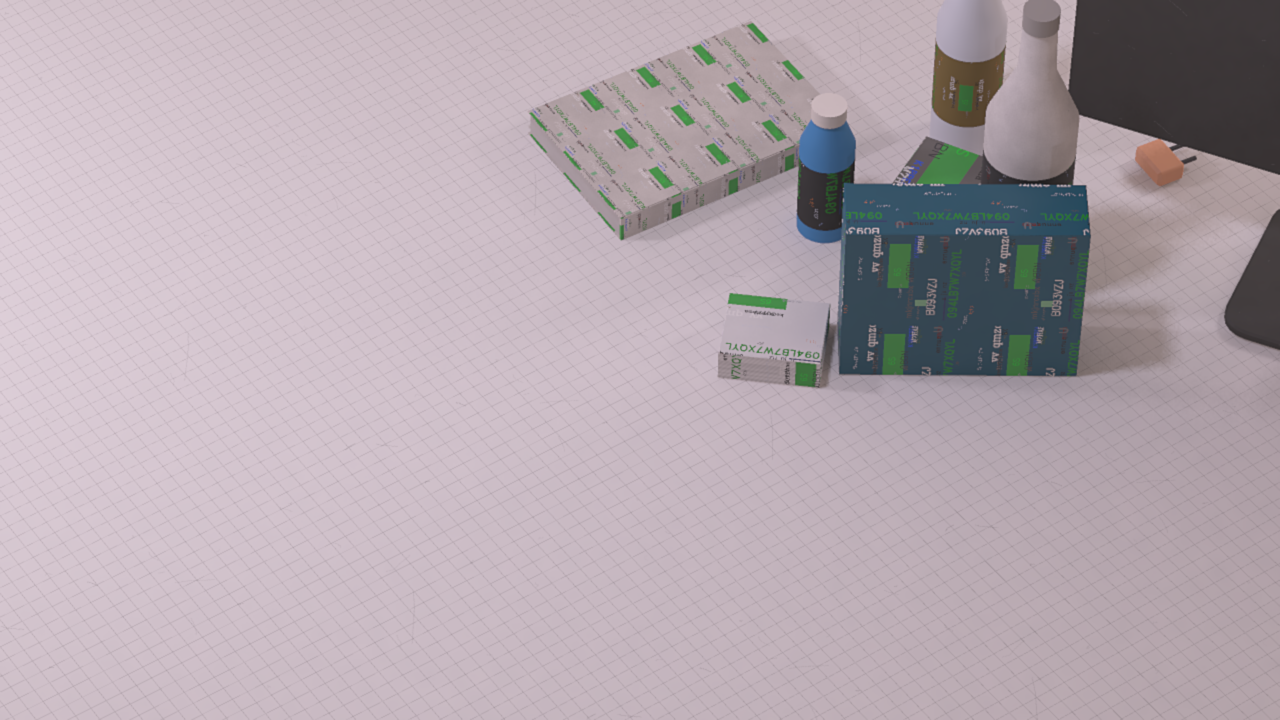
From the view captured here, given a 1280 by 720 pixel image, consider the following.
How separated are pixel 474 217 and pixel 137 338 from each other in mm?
313

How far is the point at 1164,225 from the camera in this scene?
3.866 metres

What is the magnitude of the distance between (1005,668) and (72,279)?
873 mm

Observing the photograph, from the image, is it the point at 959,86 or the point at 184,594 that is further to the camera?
the point at 959,86

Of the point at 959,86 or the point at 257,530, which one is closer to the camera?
the point at 257,530

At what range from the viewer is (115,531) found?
361.6 centimetres

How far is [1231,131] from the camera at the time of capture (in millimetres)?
3731

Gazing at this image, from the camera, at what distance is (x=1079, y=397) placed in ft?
12.215

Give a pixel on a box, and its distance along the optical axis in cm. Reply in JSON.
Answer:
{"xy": [962, 279], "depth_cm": 366.0}

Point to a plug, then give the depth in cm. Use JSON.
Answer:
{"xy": [1161, 161], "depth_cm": 389.7}

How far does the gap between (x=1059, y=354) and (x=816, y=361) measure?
0.200 meters

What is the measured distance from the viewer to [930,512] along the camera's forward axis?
3.633 meters

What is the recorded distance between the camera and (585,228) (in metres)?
3.861

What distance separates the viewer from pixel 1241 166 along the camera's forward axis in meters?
3.918

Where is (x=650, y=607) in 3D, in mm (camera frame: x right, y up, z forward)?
(8, -194, 3561)

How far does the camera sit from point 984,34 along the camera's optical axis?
382.1cm

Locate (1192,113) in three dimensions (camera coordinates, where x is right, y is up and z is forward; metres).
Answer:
(0.455, 0.203, 3.736)

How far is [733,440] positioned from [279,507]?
37.3 centimetres
